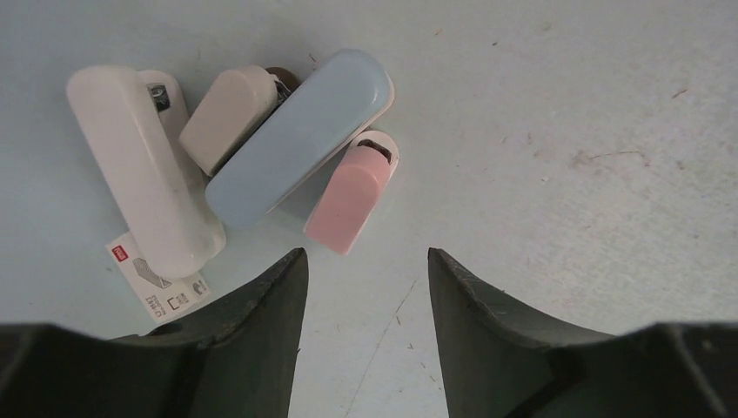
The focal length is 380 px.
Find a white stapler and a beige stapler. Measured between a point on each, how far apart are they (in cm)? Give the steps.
White stapler: pixel (144, 166), depth ~ 16.9 cm
Beige stapler: pixel (228, 116), depth ~ 16.1 cm
Difference across the image ~ 4.7 cm
Depth difference = 16.9 - 16.1 = 0.8 cm
Straight-line distance = sqrt(difference across the image**2 + depth difference**2) = sqrt(4.7**2 + 0.8**2) = 4.8 cm
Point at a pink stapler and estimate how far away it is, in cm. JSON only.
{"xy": [352, 203], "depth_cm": 16.4}
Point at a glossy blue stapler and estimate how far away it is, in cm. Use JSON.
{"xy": [299, 134], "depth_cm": 15.7}
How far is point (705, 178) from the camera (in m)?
0.198
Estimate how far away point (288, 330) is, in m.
0.113
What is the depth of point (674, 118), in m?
0.192
